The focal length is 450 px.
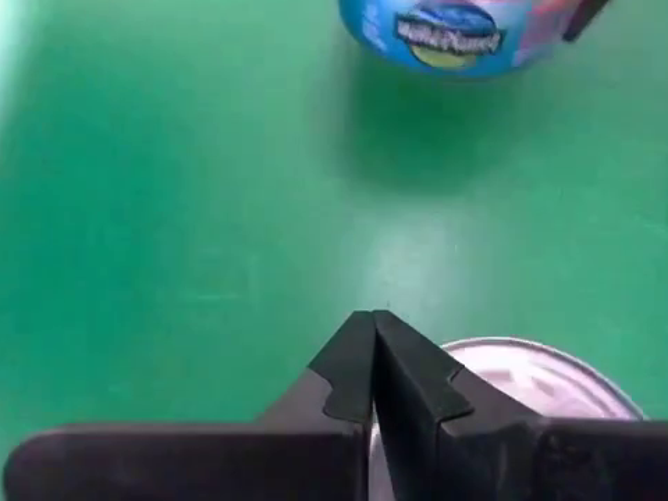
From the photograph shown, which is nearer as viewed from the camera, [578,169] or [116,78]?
[578,169]

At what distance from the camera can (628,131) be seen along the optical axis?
17.6cm

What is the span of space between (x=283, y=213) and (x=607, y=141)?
0.129 m

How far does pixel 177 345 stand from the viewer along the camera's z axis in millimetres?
158

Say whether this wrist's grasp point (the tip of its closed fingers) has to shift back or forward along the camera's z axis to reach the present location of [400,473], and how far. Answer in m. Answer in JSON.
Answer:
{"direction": "back", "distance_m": 0.031}

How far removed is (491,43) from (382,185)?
0.061 m

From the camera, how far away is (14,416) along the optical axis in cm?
15.3

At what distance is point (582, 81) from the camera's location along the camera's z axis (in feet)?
0.605

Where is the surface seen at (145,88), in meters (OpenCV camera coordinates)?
(-0.082, -0.070, 0.195)

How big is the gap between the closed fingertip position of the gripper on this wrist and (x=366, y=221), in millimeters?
68

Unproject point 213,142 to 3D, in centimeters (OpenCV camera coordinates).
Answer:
(-4.9, -4.4, 18.5)

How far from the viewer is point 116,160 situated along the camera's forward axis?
184 mm

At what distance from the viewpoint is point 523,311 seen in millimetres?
155

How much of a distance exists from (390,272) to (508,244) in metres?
0.044

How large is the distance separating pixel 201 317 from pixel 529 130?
0.477 ft

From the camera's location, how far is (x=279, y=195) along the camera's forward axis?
175 millimetres

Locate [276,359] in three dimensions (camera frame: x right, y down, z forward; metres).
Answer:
(-0.020, 0.038, 0.155)

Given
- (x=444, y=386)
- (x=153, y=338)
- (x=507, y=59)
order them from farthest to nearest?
(x=153, y=338), (x=507, y=59), (x=444, y=386)

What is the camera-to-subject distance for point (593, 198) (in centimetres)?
16.8

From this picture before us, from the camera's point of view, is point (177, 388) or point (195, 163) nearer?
point (177, 388)

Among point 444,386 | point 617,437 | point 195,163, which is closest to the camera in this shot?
point 617,437

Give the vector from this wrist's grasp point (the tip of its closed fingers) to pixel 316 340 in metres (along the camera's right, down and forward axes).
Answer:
(-0.016, 0.011, 0.047)

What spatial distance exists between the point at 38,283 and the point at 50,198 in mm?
35

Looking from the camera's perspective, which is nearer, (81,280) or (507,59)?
(507,59)

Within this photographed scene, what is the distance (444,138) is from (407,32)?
52 mm

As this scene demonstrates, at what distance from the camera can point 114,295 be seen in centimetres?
16.6

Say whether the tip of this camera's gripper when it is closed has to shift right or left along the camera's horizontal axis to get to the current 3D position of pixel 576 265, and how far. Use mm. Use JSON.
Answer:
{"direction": "right", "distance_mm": 76}
